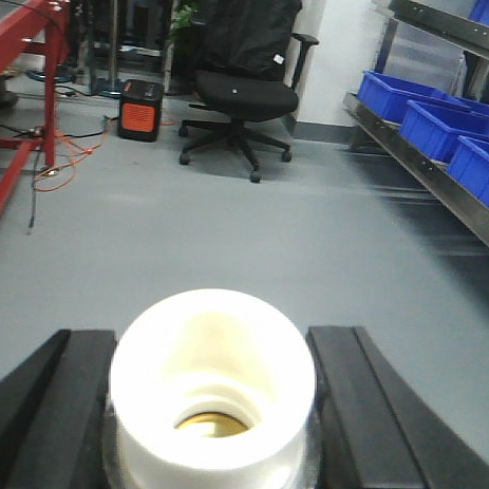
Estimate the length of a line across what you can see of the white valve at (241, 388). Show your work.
Real size ≈ 3.7 cm
Endpoints: (109, 388), (316, 388)
Apparent size = 316 − 109 = 207 px
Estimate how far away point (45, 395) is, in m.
0.095
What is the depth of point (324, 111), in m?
3.129
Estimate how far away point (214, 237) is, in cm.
210.8
